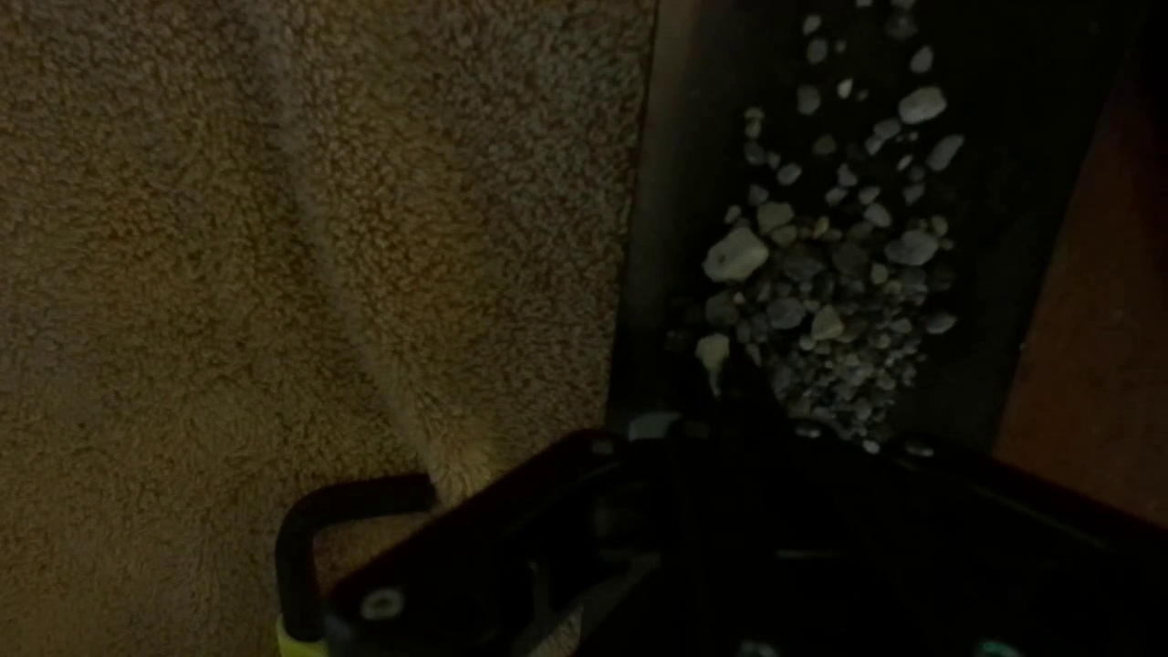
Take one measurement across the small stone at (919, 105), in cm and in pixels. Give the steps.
True size ≈ 1.0 cm
Endpoints: (900, 113), (943, 96)
Size in pixels = sqrt((943 - 900)^2 + (113 - 96)^2) = 46 px
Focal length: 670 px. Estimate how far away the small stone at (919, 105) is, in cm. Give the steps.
Depth = focal length * true size / size in pixels = 670 * 1.0 / 46 = 14.6 cm
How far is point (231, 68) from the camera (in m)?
0.164
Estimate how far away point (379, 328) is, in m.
0.177
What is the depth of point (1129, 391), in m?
0.192
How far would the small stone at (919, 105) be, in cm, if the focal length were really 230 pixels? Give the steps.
Depth = focal length * true size / size in pixels = 230 * 1.0 / 46 = 5.0 cm
